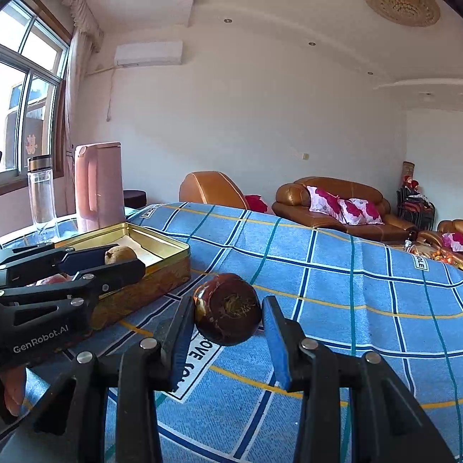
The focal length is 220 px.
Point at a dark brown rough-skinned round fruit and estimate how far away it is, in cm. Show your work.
Pixel: (227, 304)
Edges: (196, 325), (257, 295)
Size in the image = √((257 − 196)² + (325 − 295)²) = 68 px
Actual size ≈ 3.7 cm
Depth = focal length × actual size ÷ size in the image = 220 × 3.7 ÷ 68 = 12.0 cm
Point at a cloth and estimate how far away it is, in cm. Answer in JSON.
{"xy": [358, 295], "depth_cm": 28.3}
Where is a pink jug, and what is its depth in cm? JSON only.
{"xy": [98, 161], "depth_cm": 40.3}
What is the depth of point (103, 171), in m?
0.42
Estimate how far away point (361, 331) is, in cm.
21.6
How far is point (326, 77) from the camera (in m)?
2.21
